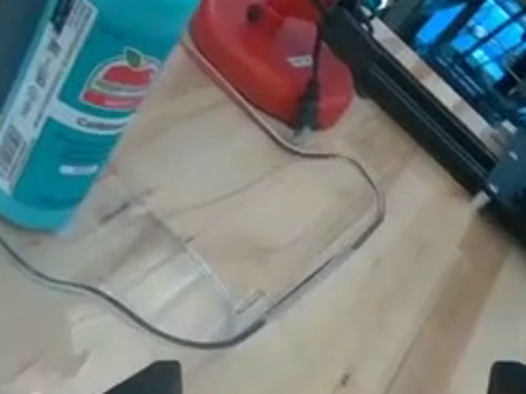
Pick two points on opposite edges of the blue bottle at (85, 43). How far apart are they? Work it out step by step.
Real span ≈ 4.6 cm
Edge pixels: (43, 22), (154, 78)
Apparent span = √((154 - 43)² + (78 - 22)²) = 124 px
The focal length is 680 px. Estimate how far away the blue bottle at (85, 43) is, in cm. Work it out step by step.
Distance from the camera = focal length × real span / apparent span = 680 × 4.6 / 124 = 25.2 cm
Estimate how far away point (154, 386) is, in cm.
9.2
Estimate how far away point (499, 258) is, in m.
0.605
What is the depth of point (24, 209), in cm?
31.1
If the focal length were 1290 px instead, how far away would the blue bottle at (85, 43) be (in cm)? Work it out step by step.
Distance from the camera = focal length × real span / apparent span = 1290 × 4.6 / 124 = 47.9 cm
